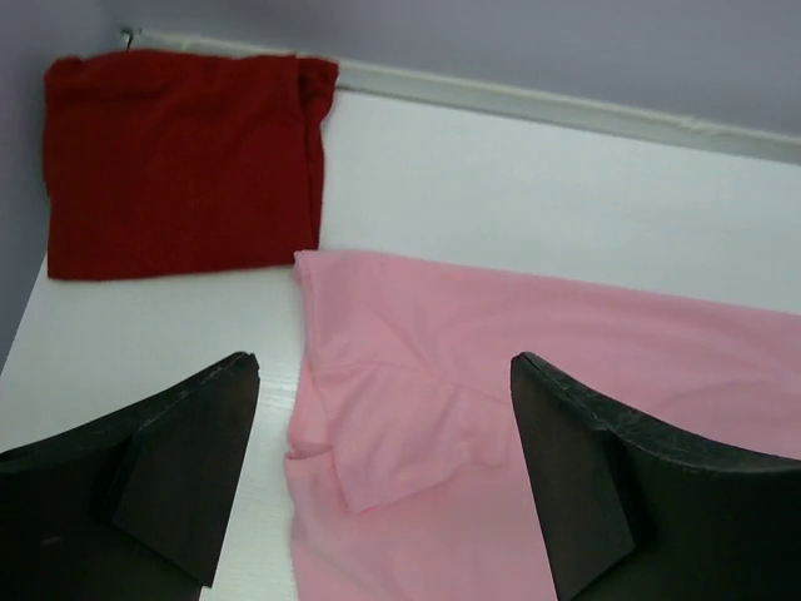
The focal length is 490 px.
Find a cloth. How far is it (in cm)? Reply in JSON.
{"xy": [182, 159], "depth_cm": 44.2}
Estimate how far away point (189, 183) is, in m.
0.440
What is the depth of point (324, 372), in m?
0.422
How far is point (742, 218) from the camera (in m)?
0.468
